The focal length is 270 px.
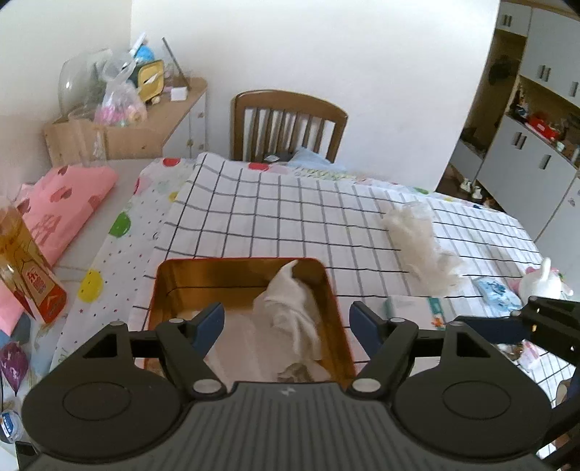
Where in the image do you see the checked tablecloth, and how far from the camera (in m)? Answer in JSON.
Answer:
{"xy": [290, 217], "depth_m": 0.443}

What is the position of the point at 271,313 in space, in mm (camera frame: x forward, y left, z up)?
(269, 16, -73)

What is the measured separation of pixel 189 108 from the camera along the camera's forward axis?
726 millimetres

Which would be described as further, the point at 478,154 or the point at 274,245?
the point at 478,154

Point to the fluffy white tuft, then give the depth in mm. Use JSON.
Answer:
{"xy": [417, 238], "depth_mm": 402}

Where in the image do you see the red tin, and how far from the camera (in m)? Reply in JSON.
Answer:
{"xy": [161, 286], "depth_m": 0.260}

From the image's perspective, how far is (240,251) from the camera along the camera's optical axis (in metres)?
0.376

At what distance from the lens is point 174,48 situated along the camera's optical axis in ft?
2.664

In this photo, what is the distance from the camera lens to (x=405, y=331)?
8.8cm

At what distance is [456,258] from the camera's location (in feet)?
1.399

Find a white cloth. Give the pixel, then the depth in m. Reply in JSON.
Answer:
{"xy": [290, 308], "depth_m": 0.257}

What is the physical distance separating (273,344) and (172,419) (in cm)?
23.1

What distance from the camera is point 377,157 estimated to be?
1.255 m

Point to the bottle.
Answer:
(22,260)

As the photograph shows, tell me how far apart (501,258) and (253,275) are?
1.749ft

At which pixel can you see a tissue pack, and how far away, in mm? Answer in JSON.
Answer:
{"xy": [498, 294], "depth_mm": 370}

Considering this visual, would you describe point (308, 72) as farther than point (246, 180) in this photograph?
Yes

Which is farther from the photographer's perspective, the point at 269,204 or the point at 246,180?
the point at 246,180

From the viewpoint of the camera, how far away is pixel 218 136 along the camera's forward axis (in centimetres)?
112.6

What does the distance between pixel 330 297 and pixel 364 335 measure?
0.523 ft

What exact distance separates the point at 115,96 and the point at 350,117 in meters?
0.958

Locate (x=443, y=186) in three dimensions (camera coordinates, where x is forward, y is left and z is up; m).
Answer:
(2.328, -1.539, 0.542)

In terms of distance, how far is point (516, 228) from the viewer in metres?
0.575
